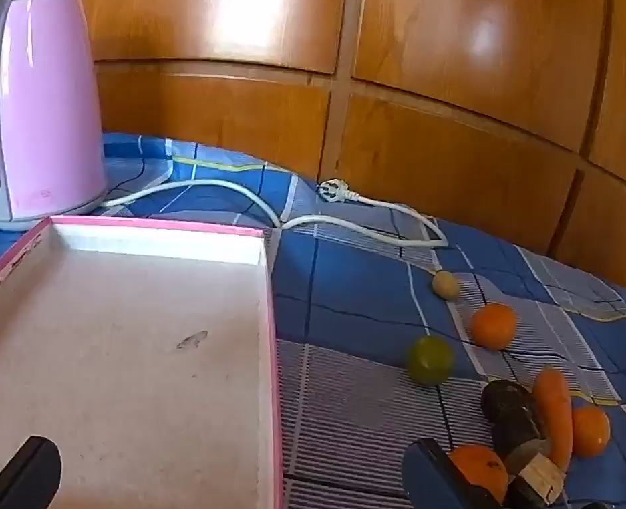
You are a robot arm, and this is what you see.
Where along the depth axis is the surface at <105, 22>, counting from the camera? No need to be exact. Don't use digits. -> Forty-five centimetres
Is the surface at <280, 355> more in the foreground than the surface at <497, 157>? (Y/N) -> Y
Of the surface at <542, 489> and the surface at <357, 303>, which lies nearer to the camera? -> The surface at <542, 489>
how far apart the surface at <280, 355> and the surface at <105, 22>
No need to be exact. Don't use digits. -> Fifty-one centimetres
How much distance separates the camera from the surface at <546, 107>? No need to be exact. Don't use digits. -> Fifty centimetres
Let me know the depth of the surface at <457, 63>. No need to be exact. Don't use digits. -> Forty-eight centimetres
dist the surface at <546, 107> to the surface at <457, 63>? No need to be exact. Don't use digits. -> Fifteen centimetres
